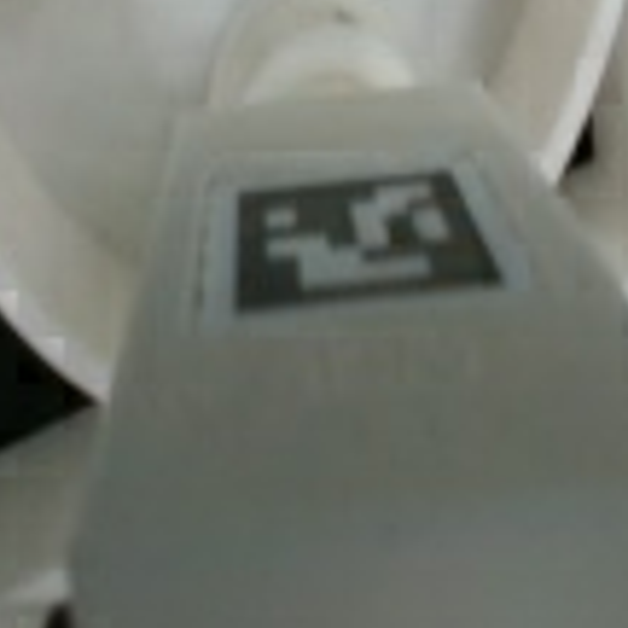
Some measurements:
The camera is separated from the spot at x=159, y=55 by 14.2 cm.
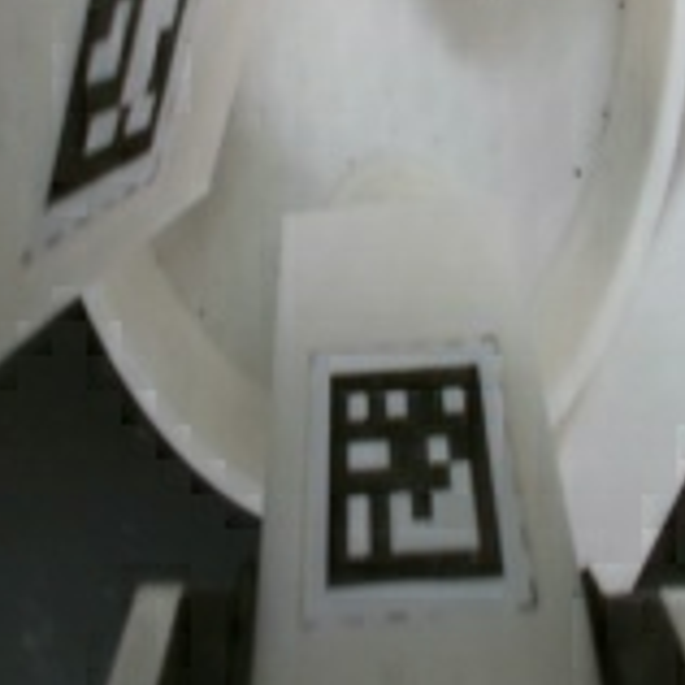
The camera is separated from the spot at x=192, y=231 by 13.7 cm.
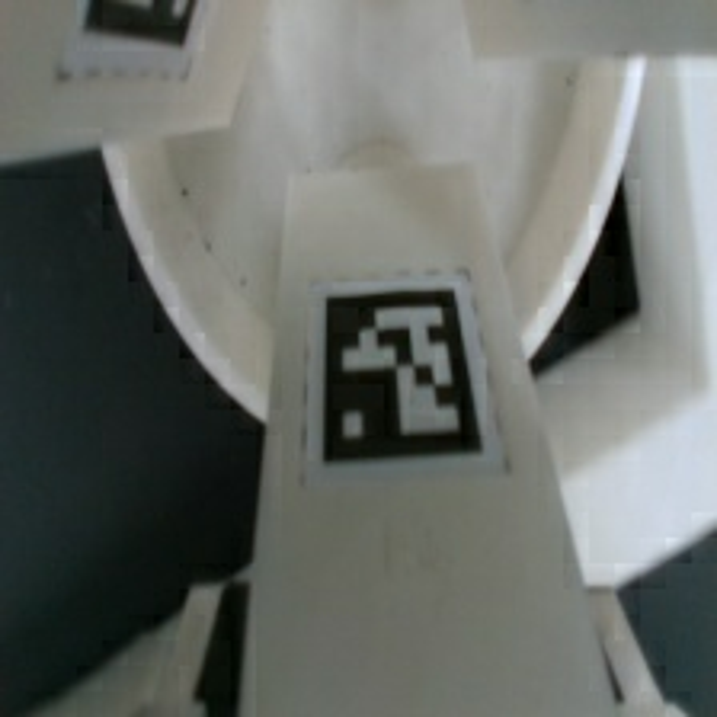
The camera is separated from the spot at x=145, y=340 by 13.6 cm.
